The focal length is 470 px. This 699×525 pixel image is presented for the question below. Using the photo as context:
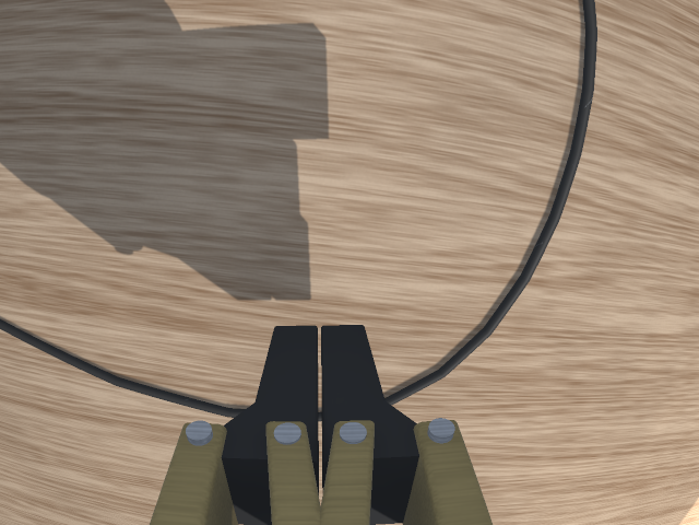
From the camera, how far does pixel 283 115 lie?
0.359 ft

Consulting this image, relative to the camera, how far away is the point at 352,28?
3.98 inches

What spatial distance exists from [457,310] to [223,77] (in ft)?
0.300

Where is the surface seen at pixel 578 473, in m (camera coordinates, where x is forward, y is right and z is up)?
(0.182, 0.105, -0.094)

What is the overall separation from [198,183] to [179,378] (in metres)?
0.068

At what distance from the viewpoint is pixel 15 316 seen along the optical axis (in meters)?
0.131

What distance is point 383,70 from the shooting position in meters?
0.106

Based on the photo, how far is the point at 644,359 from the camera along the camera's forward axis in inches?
6.05

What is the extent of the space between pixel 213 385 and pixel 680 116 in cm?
17.0

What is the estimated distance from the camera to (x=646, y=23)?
3.98 inches

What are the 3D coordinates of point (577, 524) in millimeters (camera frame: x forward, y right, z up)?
(206, 125, -138)

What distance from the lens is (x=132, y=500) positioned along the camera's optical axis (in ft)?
0.579

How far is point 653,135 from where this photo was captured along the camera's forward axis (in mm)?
116

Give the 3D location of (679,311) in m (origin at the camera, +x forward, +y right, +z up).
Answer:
(0.145, 0.123, -0.018)

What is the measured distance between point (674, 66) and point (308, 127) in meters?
0.108

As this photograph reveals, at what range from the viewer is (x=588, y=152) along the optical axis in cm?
11.7
